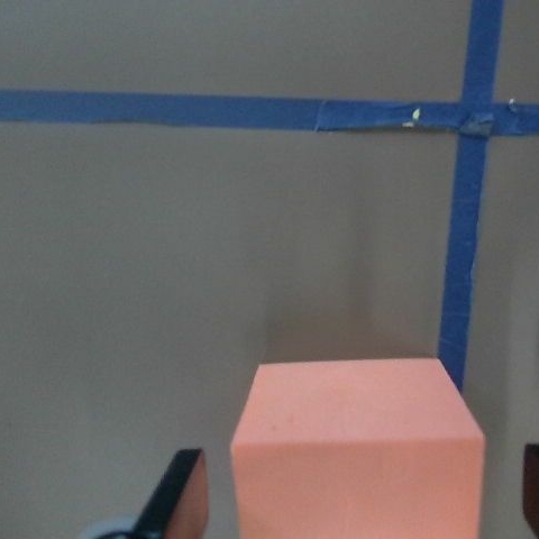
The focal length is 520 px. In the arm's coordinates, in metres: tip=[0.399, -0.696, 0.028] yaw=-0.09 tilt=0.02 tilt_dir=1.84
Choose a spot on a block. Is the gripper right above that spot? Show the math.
Block: pixel (356, 444)
Spot straight below the gripper: (361, 459)
Offset right in the picture ≈ -0.003 m
Offset up in the picture ≈ 0.021 m
Picture right, in the arm's axes = (cos(yaw), sin(yaw)) = (cos(-0.09), sin(-0.09)) = (0.996, -0.090)
Picture up, in the arm's axes = (-sin(yaw), cos(yaw)) = (0.090, 0.996)
Move = offset right · picture right + offset up · picture up = -0.003 · (0.996, -0.090) + 0.021 · (0.090, 0.996) = (-0.001, 0.021) m
Goal = tip + move = (0.399, -0.696) + (-0.001, 0.021) = (0.398, -0.675) m
Length of the move = √((-0.001)² + 0.021²) = 0.021 m
Lined up (within 0.02 m)? 0.021 ≥ 0.02, so no
